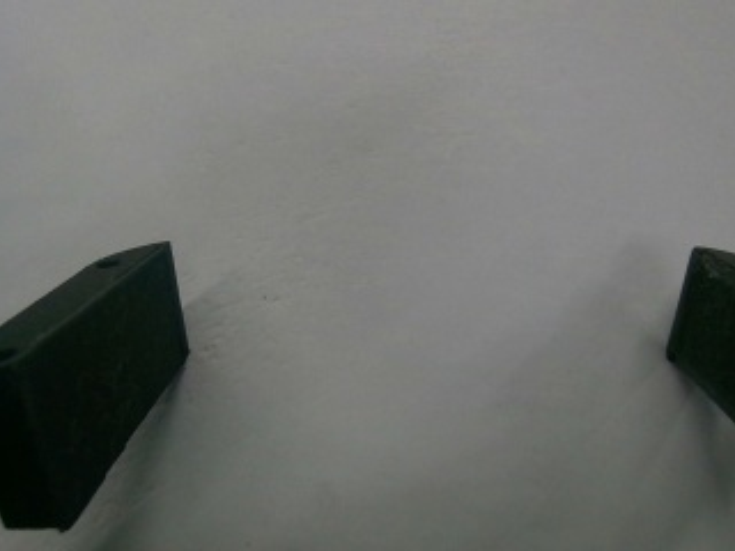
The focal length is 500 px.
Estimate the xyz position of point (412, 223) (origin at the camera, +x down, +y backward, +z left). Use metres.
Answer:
(-0.011, -0.109, -0.010)

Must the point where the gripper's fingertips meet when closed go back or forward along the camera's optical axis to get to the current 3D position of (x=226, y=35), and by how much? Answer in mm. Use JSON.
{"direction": "forward", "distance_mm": 26}

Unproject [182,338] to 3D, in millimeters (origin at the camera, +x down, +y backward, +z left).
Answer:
(11, -90, 33)

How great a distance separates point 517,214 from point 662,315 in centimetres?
3.6

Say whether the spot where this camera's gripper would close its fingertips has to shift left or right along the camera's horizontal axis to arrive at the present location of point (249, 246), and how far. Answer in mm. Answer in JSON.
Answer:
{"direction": "left", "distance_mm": 36}

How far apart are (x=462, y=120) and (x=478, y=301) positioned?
47 mm

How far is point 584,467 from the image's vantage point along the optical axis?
0.286 feet

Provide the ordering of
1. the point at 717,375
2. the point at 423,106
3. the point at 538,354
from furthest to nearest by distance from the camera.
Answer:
the point at 423,106 → the point at 538,354 → the point at 717,375

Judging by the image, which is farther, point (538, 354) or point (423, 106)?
point (423, 106)

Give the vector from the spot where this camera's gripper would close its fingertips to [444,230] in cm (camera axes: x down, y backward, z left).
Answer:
(-0.5, -0.1, -0.6)

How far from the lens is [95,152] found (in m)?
0.119

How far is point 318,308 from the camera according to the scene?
3.99 inches

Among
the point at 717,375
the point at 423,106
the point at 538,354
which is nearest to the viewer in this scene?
the point at 717,375

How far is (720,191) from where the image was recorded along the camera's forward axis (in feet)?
0.364

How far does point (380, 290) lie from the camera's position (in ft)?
0.336

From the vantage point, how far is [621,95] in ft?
0.404

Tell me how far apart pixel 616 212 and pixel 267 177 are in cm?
7.9

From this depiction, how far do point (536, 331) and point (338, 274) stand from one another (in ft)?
0.137

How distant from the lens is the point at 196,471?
0.089m

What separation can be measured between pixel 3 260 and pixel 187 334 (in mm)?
44

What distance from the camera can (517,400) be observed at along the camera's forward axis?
3.64 inches

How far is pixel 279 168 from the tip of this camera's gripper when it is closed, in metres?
0.038

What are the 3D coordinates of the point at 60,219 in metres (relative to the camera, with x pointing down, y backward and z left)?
(-0.012, -0.111, 0.066)

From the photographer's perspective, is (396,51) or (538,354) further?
(396,51)

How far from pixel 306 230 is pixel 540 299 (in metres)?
0.051

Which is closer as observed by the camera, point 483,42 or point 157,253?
point 157,253

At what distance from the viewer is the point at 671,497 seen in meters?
0.085
